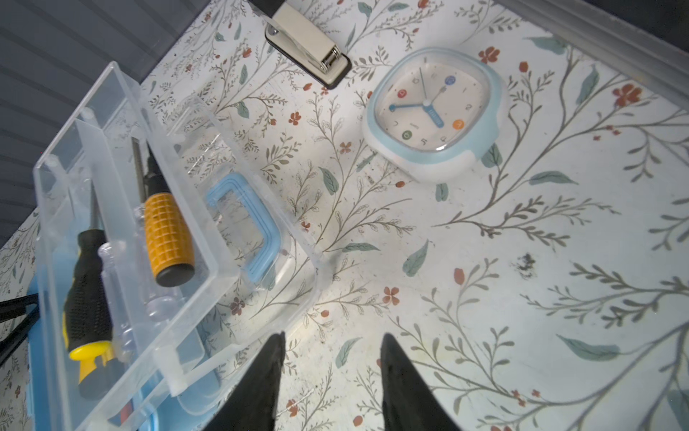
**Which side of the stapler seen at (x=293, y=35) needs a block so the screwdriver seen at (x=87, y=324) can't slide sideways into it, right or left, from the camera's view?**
left

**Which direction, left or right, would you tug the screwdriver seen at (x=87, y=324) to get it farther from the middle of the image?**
left

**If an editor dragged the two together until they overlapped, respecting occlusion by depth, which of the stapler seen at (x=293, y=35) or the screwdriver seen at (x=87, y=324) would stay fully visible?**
the screwdriver

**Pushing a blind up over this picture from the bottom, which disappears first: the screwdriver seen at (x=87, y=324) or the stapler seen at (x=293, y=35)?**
the screwdriver

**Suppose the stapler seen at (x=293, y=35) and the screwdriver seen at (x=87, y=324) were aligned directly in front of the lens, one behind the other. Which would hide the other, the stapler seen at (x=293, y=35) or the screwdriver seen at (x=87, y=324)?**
the screwdriver

